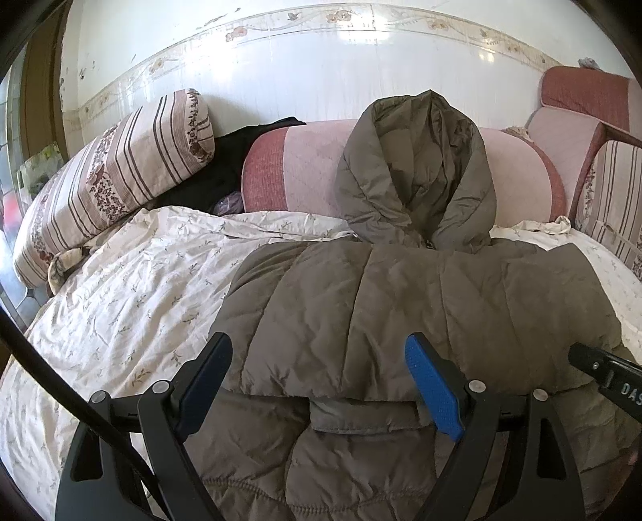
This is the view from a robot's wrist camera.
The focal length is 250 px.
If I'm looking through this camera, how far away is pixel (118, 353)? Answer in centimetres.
22.2 cm
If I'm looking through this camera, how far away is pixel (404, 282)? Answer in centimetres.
19.9 cm
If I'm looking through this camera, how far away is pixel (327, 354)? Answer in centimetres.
15.6 cm
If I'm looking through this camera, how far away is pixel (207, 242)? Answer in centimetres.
41.8 cm
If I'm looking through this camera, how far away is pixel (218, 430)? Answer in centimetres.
13.8 cm
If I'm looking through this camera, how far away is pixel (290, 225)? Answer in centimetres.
43.8 cm
